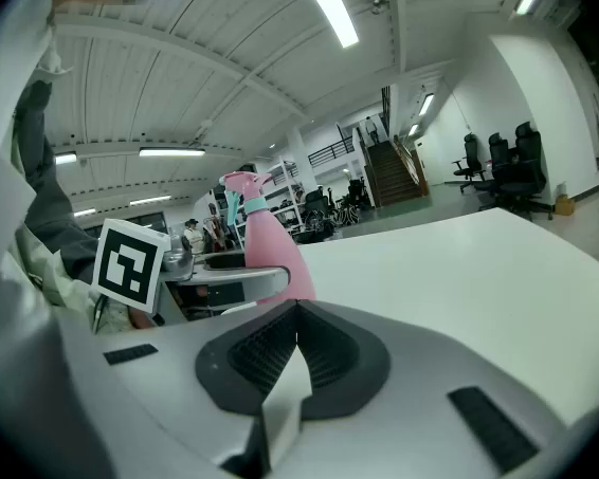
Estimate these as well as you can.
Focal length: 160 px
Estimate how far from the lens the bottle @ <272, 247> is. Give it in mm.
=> The depth is 166 mm.
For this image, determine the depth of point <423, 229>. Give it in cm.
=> About 43 cm.
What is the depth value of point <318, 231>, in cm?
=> 257 cm.
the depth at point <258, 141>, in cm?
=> That's 334 cm.
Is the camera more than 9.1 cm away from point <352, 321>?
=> no
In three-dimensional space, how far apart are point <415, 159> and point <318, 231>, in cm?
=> It's about 348 cm.
